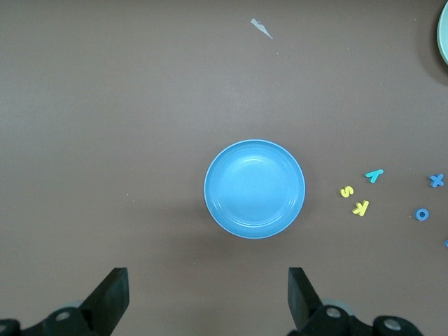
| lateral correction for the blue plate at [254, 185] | right |
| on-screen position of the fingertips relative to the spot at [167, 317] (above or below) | above |
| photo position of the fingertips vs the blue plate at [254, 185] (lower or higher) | lower |
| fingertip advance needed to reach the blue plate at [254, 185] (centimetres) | 39 |
